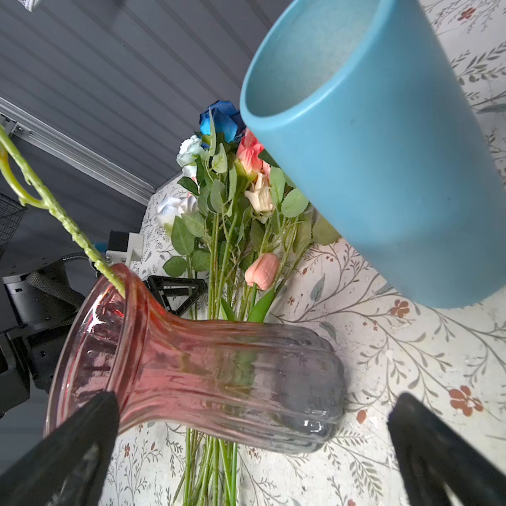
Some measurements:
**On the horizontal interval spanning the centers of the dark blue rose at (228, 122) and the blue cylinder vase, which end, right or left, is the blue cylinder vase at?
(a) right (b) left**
(a) right

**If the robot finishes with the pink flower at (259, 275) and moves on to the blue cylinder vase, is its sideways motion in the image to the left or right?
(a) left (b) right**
(b) right

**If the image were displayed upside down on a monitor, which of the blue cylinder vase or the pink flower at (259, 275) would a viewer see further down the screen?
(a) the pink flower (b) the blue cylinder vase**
(b) the blue cylinder vase

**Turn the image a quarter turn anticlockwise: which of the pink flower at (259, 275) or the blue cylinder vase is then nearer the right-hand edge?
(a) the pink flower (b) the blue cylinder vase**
(a) the pink flower

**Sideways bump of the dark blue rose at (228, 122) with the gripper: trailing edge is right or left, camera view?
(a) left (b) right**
(b) right

